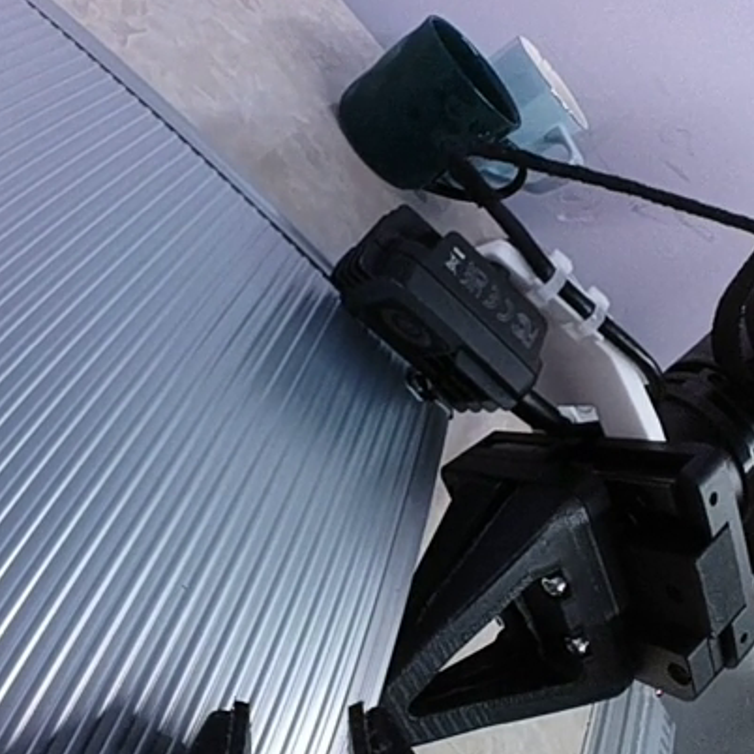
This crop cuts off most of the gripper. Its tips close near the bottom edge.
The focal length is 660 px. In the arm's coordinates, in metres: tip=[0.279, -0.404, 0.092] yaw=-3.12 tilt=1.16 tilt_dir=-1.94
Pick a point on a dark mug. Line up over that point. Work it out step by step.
Dark mug: at (432, 96)
Going straight down, the gripper lands at: (75, 741)
Error right in the picture ≈ 0.125 m
Error up in the picture ≈ 0.327 m
Picture right, in the arm's axes = (cos(yaw), sin(yaw)) = (cos(-3.12), sin(-3.12)) = (-1.000, -0.022)
Picture up, in the arm's axes = (-sin(yaw), cos(yaw)) = (0.022, -1.000)
Move = error right * picture right + error up * picture up = 0.125 * (-1.000, -0.022) + 0.327 * (0.022, -1.000) = (-0.118, -0.330) m
Goal = tip + move = (0.279, -0.404) + (-0.118, -0.330) = (0.161, -0.734) m
Distance to move = sqrt((-0.118)^2 + (-0.330)^2) = 0.350 m
Lined up to begin with (within 0.02 m)? 0.350 >= 0.02, so no
